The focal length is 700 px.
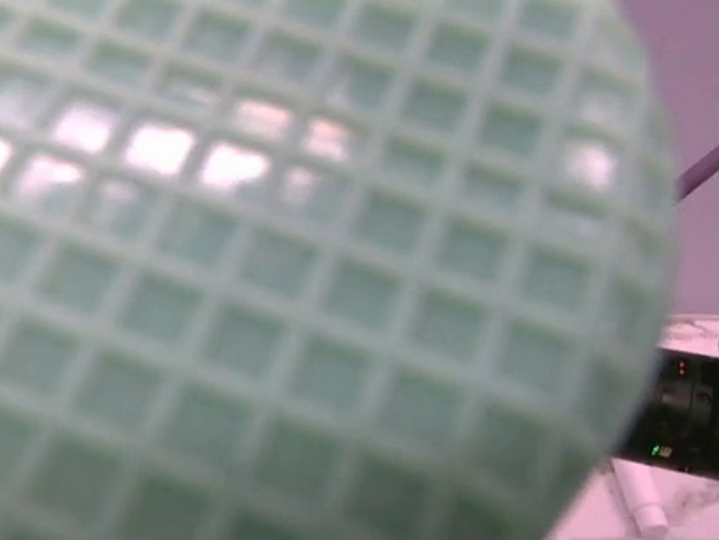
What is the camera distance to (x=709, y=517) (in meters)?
0.67

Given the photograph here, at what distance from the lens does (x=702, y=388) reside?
1.022 ft

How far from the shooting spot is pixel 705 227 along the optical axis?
817 millimetres

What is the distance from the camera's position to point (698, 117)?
73.2 cm

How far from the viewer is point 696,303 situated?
89.1 centimetres

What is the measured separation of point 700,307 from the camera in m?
0.89

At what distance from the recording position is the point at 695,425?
12.11 inches

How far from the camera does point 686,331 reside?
87.3 centimetres

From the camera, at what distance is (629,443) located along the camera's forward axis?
31.8 cm
